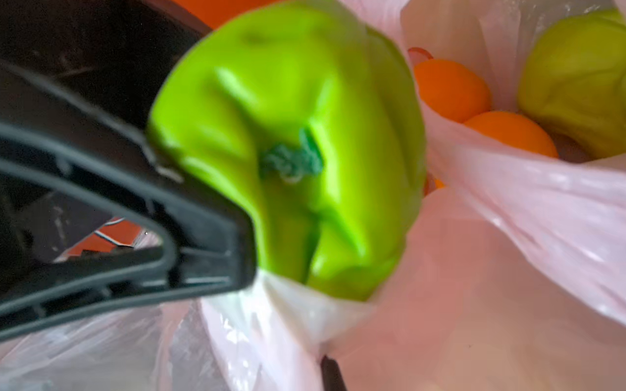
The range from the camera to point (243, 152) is 62 mm.
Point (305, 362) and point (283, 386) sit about 7 mm from each other.
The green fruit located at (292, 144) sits 70 mm from the camera.
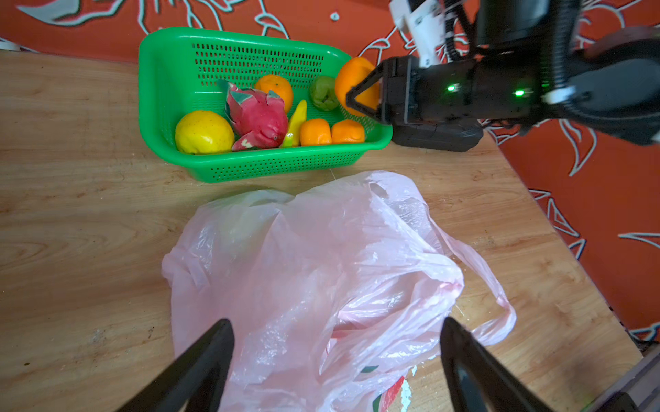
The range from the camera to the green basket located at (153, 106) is 295 mm.
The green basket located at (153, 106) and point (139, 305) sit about 228 mm from each other.
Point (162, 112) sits 318 mm from the camera.
